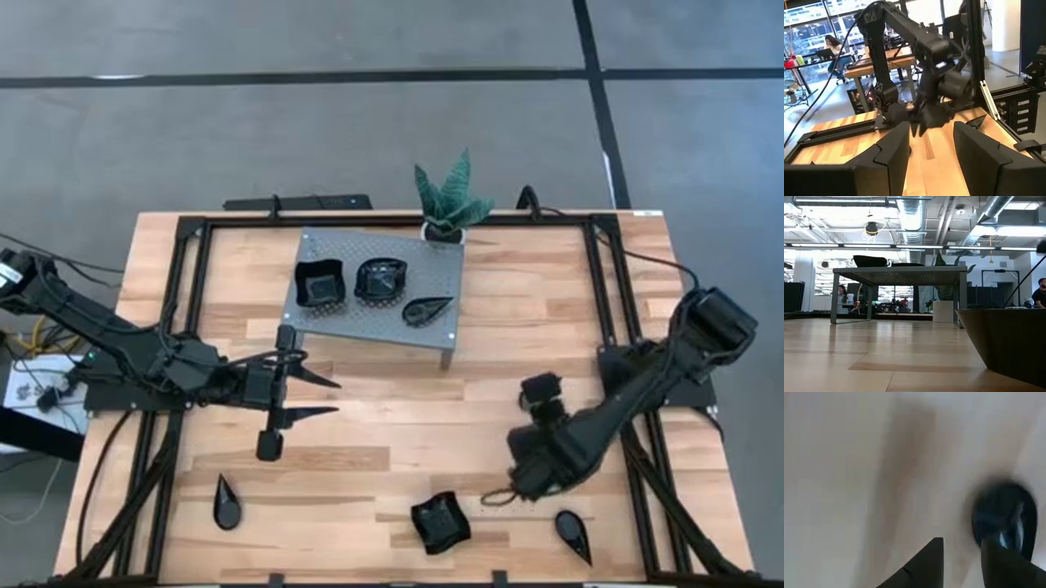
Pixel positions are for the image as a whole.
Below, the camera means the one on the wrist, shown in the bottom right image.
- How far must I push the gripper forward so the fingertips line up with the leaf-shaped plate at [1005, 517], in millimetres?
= 46
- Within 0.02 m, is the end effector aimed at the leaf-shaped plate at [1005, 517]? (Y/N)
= N
